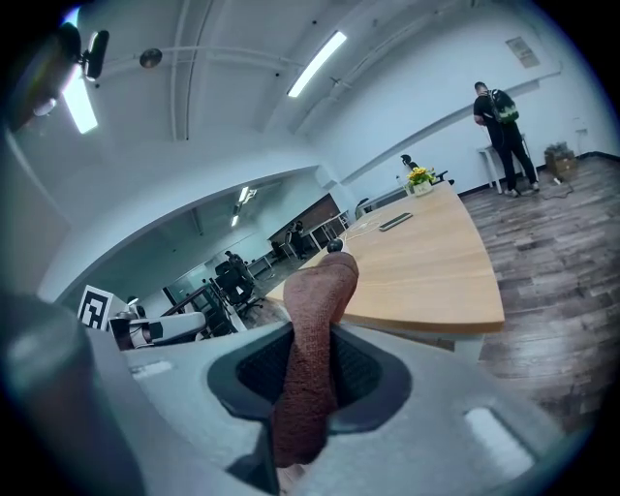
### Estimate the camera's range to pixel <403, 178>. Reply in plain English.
Roughly 205 centimetres.

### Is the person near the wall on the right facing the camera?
No, they're facing away.

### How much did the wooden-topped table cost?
Can't tell from the photo.

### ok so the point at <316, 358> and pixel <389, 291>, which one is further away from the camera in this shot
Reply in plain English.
Pixel <389, 291>.

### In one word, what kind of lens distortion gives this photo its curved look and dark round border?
Fisheye

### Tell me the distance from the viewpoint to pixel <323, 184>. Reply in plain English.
367 centimetres.

